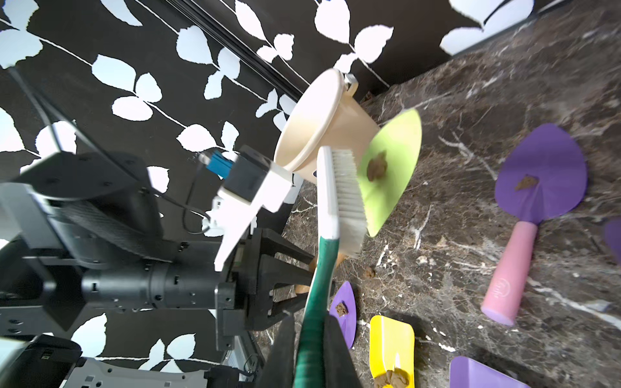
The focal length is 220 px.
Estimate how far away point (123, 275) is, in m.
0.17
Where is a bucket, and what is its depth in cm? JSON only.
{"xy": [328, 120], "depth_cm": 34.6}
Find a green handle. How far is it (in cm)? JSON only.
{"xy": [309, 368], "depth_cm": 7.0}
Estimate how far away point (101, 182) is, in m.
0.15
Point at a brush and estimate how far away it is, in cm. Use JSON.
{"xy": [341, 220], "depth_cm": 11.9}
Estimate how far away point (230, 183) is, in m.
0.17
